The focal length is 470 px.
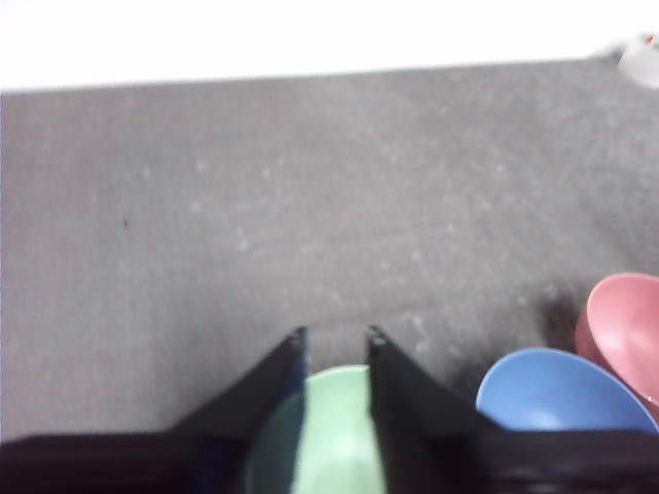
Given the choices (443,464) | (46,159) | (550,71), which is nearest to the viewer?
(443,464)

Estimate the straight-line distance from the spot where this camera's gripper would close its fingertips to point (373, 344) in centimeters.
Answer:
1.8

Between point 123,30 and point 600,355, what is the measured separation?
0.70 m

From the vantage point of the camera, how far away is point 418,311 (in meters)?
0.50

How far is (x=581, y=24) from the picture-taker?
2.977ft

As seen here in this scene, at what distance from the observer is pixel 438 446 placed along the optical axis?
0.07 metres

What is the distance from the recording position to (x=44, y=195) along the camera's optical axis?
0.54 m

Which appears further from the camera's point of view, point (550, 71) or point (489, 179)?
point (550, 71)

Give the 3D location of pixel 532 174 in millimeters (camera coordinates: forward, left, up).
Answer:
(689, -287, 108)

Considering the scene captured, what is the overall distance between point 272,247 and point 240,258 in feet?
0.13

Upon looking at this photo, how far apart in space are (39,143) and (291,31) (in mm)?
393

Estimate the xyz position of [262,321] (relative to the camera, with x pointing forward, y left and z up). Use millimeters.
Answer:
(465, 75, -74)

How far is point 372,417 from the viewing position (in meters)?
0.12

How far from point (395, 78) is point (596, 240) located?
16.98 inches

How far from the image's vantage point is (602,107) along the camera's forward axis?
85.0cm

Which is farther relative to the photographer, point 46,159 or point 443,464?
point 46,159

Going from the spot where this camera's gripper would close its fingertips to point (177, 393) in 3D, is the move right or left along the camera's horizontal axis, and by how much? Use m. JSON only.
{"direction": "left", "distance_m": 0.138}

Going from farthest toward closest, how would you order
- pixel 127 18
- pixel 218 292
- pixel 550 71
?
pixel 550 71
pixel 127 18
pixel 218 292

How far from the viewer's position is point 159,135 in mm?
643

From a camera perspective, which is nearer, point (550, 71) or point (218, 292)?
point (218, 292)

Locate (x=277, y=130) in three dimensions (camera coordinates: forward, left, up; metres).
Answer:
(0.686, 0.088, 0.173)

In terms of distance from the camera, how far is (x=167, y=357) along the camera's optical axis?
0.43 meters

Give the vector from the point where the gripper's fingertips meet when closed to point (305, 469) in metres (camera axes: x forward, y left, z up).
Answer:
(0.233, 0.025, -0.146)

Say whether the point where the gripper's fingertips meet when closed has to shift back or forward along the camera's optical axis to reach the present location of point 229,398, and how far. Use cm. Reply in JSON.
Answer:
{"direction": "back", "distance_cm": 4.2}

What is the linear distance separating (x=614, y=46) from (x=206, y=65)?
83.6 centimetres

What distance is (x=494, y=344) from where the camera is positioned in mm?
482

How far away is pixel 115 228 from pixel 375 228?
0.974ft
